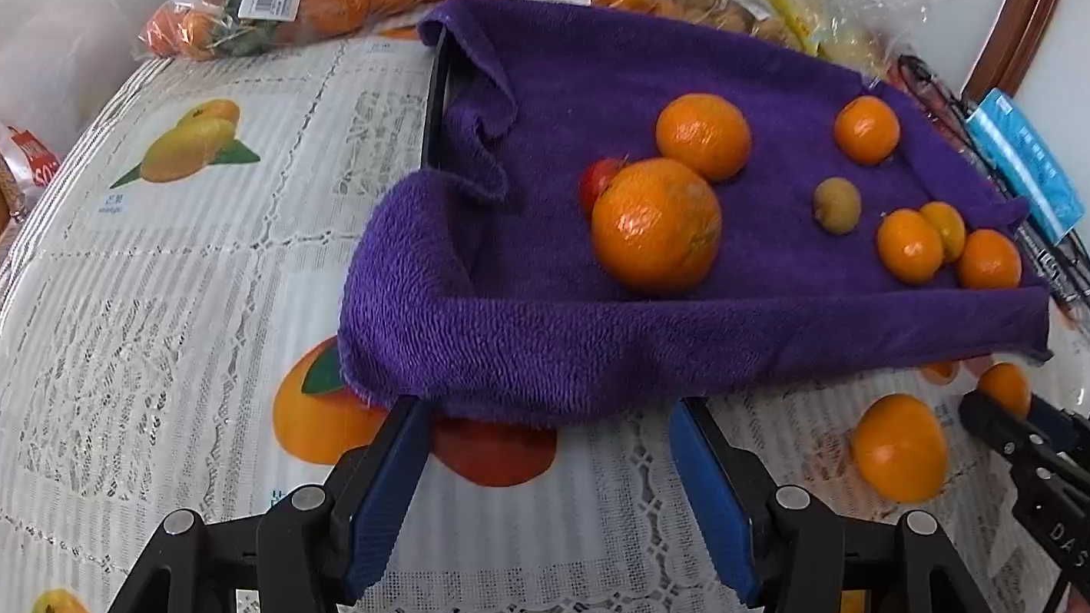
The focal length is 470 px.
Operator: Which side of the large orange at 658,213 is the purple towel at 479,299 on in the image, left or right?
[A] right
[B] left
Robot: B
Operator: Is the large orange at 658,213 narrow enough to fit between fingers with a 3 in opening?
[A] No
[B] Yes
Robot: B
